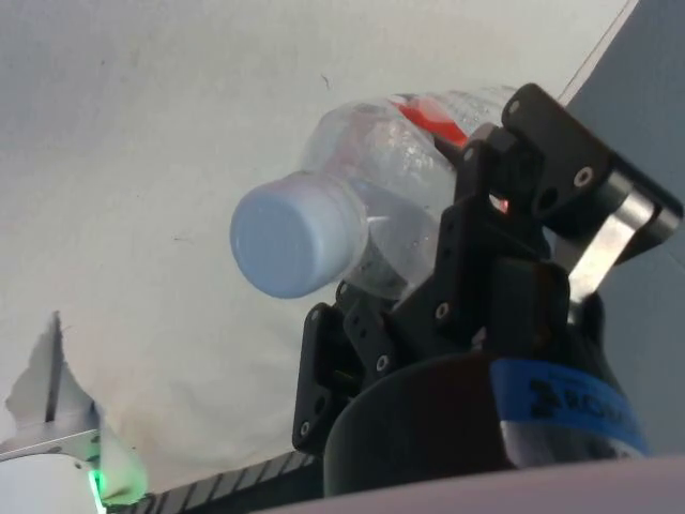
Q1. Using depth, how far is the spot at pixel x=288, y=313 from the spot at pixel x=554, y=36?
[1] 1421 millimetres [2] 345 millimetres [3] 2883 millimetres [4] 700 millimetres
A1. [2] 345 millimetres

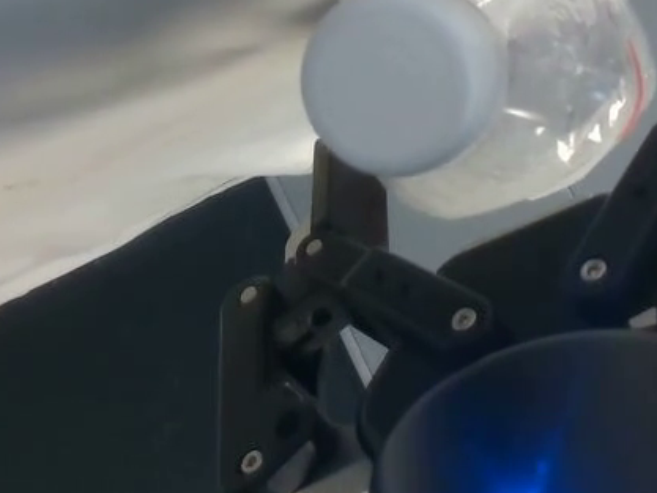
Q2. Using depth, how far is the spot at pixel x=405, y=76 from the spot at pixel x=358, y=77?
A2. 8 millimetres

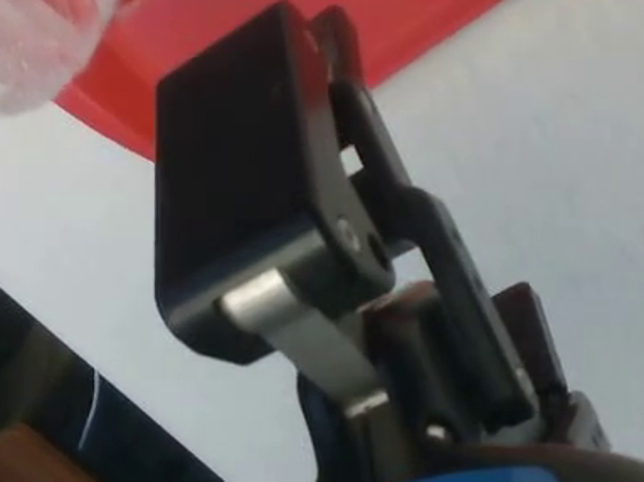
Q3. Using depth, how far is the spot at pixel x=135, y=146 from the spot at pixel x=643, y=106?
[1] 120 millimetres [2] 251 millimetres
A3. [2] 251 millimetres

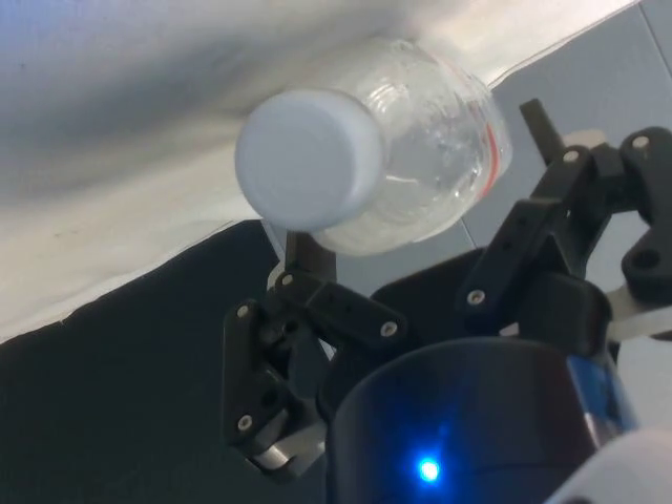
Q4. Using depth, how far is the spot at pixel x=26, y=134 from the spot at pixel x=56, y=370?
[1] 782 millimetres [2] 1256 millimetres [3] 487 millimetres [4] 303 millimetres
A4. [1] 782 millimetres

